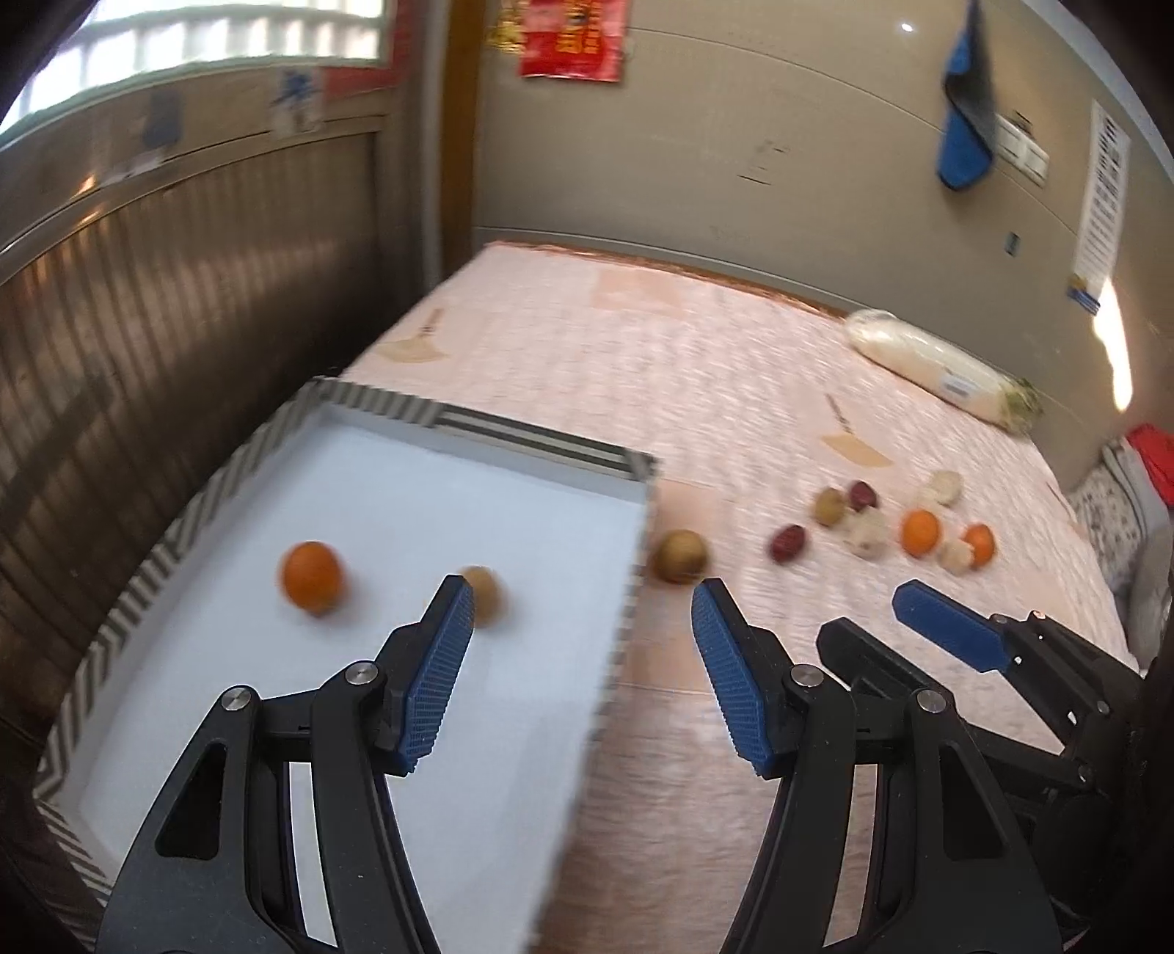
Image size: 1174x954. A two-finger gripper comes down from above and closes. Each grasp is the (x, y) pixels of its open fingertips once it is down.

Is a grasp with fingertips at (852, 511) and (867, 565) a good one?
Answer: Yes

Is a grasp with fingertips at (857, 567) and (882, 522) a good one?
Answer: Yes

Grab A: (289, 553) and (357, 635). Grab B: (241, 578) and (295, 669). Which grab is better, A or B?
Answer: A

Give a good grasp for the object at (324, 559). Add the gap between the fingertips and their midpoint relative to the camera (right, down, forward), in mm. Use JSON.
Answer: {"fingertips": [[284, 619], [362, 573]], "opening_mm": 46, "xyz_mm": [-120, 55, 182]}

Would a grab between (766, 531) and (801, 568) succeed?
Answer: Yes

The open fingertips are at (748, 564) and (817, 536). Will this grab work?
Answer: Yes

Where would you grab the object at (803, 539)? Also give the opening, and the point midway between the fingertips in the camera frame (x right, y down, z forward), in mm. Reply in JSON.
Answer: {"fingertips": [[766, 525], [804, 575]], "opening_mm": 39, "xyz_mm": [118, 40, 241]}

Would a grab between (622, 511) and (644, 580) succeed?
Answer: No

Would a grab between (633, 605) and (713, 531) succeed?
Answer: No

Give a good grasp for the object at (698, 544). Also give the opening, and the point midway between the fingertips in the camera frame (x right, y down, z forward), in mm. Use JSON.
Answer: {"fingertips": [[677, 520], [689, 619]], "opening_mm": 62, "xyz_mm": [52, 44, 224]}

